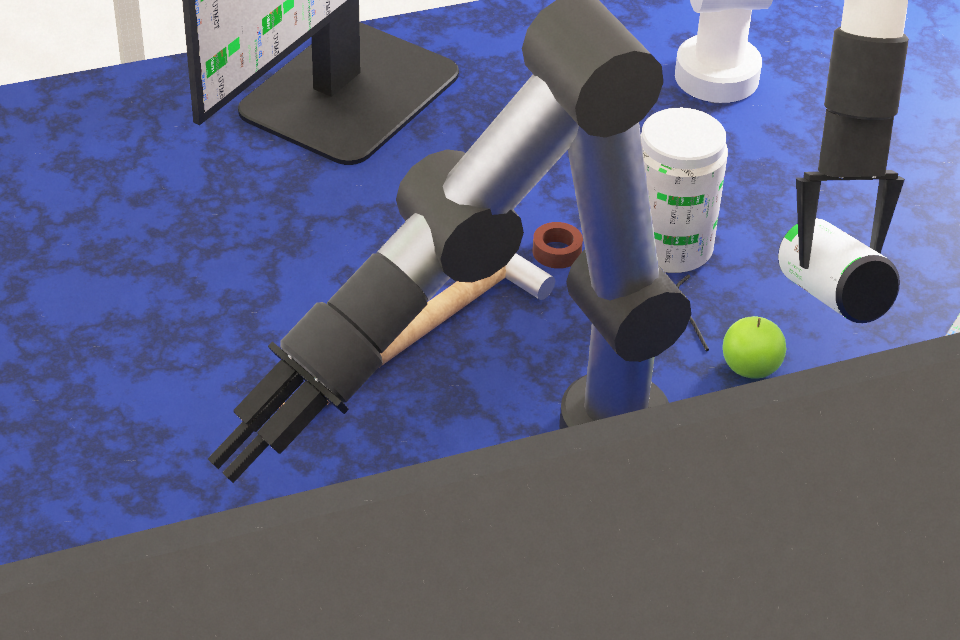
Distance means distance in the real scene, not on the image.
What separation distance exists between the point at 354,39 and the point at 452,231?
634mm

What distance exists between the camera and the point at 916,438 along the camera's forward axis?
1228 mm

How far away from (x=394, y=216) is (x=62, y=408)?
1.359ft

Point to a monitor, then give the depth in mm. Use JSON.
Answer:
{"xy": [318, 85], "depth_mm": 2145}

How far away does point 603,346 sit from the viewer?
1694 millimetres

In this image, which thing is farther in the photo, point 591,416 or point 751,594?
point 591,416

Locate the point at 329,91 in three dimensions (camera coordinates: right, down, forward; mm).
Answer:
(-167, -253, 2140)

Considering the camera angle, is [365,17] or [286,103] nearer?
[286,103]

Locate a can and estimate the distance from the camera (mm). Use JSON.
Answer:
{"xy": [842, 273], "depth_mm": 1754}

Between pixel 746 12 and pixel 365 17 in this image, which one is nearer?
pixel 746 12

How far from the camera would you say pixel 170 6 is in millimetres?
3772

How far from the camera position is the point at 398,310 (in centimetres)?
157.5

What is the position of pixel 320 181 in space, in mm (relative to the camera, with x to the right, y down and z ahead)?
(-169, -147, 2053)

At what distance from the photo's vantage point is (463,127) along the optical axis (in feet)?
6.979

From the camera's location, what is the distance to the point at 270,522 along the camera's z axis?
107.5cm

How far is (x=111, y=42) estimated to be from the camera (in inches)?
144.87

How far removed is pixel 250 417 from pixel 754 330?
51.6 centimetres

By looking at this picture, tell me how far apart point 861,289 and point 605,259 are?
289mm

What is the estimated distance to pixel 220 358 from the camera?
6.088 feet
